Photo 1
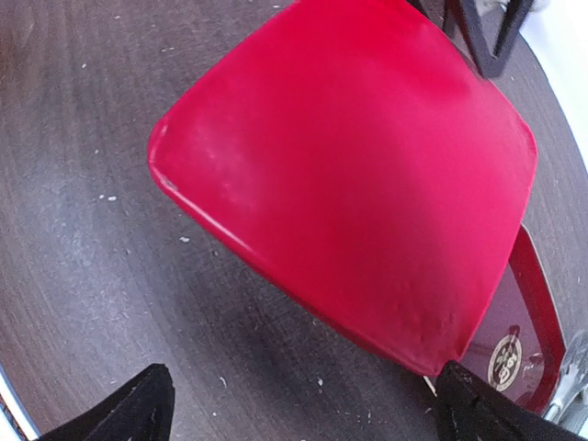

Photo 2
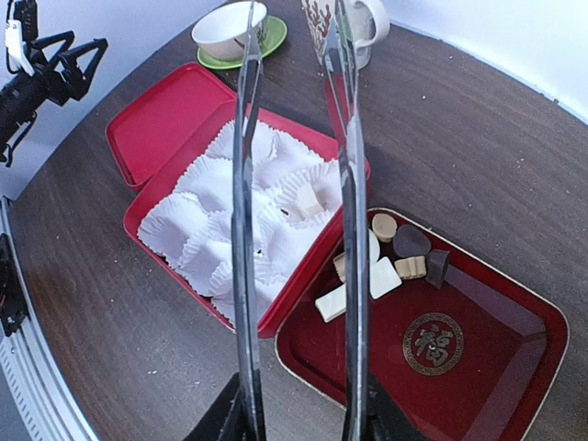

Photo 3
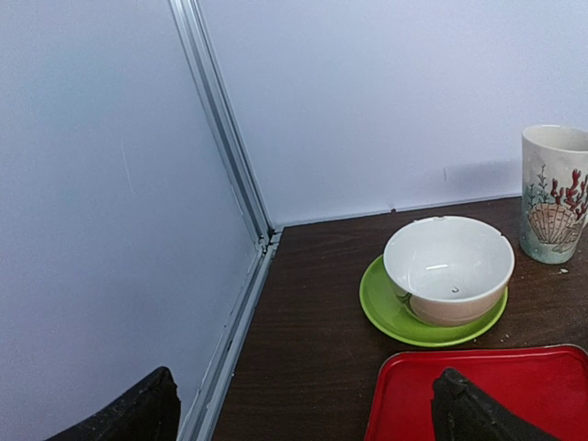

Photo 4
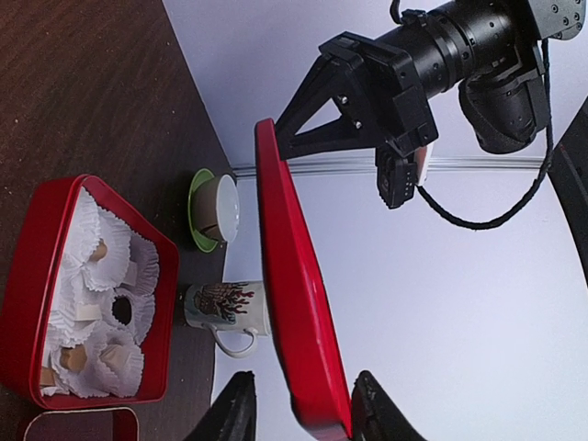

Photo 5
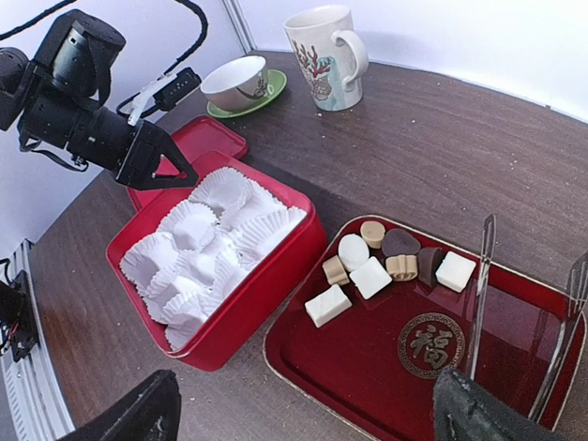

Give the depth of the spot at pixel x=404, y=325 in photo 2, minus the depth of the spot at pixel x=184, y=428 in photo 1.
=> 0.099 m
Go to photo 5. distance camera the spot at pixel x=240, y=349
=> 0.274 m
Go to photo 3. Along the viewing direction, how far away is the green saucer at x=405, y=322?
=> 0.264 m
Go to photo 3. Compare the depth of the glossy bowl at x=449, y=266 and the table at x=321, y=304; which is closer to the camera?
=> the glossy bowl
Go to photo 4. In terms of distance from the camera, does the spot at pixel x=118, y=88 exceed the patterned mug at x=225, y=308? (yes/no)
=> no
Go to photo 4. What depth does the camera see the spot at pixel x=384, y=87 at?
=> 0.176 m
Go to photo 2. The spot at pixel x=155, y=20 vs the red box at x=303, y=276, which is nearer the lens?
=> the red box at x=303, y=276
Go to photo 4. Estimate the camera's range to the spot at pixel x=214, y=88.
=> 0.610 m
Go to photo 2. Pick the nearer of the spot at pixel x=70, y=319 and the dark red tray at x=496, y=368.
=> the dark red tray at x=496, y=368
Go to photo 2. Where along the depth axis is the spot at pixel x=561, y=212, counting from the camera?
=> 0.259 m
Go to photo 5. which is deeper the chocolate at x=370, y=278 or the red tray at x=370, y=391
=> the chocolate
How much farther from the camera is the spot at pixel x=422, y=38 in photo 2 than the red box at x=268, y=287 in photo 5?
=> 0.137 m
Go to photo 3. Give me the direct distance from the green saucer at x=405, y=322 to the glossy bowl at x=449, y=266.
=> 0.074 m
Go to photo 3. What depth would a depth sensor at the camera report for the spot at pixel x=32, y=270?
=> 0.151 m
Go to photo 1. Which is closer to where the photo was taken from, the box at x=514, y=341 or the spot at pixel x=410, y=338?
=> the spot at pixel x=410, y=338
